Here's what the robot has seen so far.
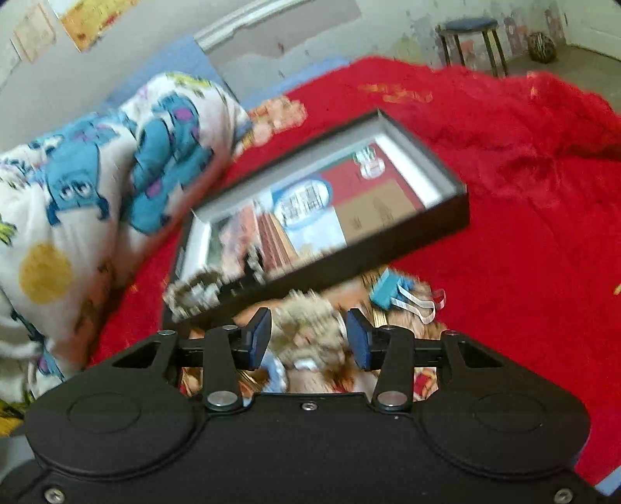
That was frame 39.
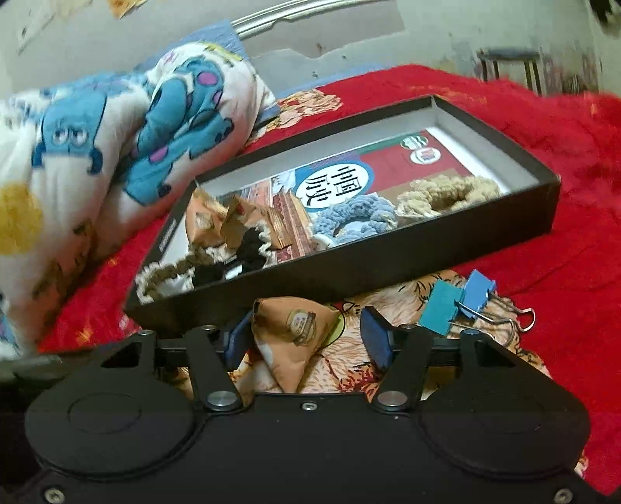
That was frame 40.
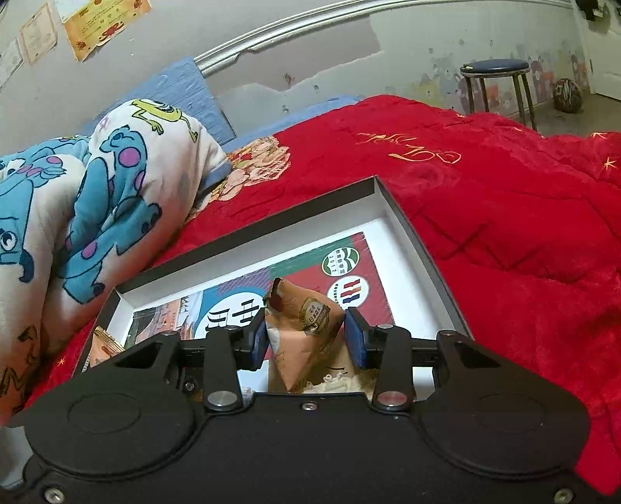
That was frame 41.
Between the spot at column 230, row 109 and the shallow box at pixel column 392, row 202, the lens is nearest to the shallow box at pixel column 392, row 202.
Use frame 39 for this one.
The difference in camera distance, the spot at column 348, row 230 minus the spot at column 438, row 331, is 4.2 in.
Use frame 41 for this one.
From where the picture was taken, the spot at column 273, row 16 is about 34.3 in away.
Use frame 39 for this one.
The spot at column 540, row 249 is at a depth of 6.8 in.
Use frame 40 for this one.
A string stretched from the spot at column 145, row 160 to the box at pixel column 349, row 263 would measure 15.6 in.
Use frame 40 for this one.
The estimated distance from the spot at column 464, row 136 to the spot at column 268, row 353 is 10.5 in.
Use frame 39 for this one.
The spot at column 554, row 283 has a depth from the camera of 5.9 in.
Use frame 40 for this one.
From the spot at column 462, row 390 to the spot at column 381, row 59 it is 54.3 in.
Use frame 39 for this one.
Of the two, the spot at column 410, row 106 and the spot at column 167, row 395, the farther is the spot at column 410, row 106.
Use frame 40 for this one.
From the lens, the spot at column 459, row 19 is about 38.4 in away.
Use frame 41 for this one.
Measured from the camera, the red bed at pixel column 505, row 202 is 7.4 in away.
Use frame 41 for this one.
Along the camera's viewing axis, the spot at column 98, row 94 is 33.1 in out.
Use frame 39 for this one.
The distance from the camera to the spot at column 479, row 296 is 7.1 in.
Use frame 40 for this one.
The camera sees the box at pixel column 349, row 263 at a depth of 6.2 in.
